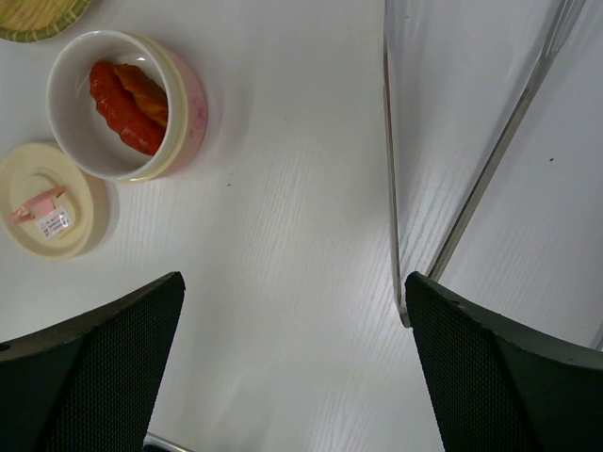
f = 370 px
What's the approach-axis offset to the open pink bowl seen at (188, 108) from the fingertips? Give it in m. Approx. 0.173 m
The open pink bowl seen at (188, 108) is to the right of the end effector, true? No
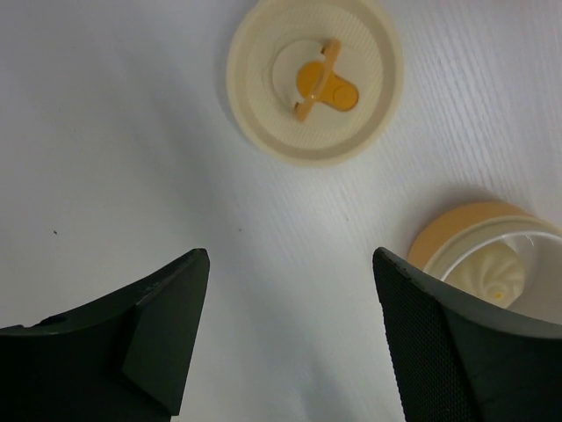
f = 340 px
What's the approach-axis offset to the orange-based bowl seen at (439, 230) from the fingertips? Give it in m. Approx. 0.071 m
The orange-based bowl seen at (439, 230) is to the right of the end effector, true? Yes
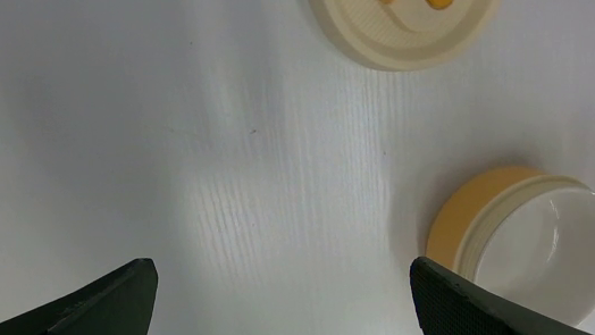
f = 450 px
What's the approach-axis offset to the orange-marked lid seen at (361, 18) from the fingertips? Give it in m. Approx. 0.158 m
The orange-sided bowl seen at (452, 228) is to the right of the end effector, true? Yes
